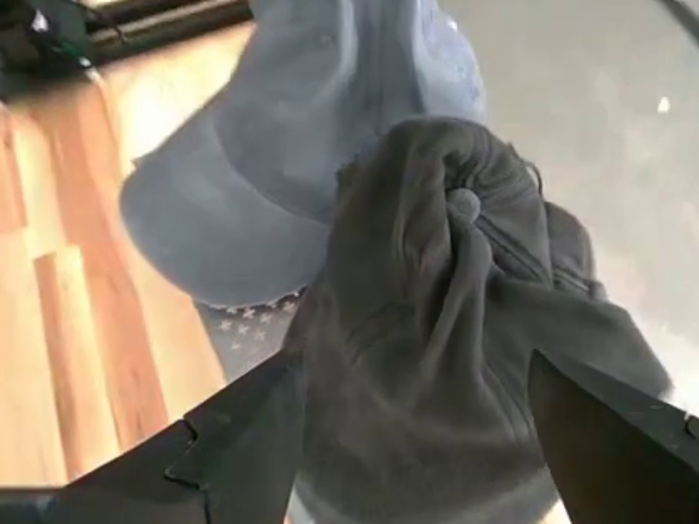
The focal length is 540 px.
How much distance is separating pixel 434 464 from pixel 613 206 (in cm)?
142.6

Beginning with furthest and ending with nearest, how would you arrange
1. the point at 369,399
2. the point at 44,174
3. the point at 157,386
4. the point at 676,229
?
the point at 676,229, the point at 44,174, the point at 157,386, the point at 369,399

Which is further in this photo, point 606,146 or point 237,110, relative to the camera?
point 606,146

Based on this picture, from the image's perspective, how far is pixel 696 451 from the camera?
6.1 centimetres

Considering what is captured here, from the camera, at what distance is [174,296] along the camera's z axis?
19.63 inches

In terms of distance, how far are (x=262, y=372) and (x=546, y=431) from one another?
0.051 metres

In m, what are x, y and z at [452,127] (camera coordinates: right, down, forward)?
(0.042, -0.054, 0.219)

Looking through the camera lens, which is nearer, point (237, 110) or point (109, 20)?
point (237, 110)

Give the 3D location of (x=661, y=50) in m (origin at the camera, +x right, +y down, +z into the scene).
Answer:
(1.005, -0.680, 1.698)

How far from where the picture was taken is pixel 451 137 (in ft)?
0.711

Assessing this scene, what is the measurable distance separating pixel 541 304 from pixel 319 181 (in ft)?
0.466

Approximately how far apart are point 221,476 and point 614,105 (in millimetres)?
1826

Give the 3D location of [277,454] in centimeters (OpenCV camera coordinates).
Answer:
(-1.1, 3.0, 8.4)

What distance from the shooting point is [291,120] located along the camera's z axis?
293mm

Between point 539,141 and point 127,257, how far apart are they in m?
1.354

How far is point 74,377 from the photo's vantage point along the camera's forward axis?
470 mm

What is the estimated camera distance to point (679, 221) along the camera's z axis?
1424 millimetres

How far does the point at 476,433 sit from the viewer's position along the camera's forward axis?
216mm

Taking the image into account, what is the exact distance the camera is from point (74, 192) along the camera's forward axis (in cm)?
55.6

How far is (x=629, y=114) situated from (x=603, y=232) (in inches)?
17.11

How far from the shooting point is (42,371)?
476mm

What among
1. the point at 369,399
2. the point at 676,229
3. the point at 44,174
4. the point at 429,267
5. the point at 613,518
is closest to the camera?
the point at 613,518

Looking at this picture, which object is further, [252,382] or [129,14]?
[129,14]
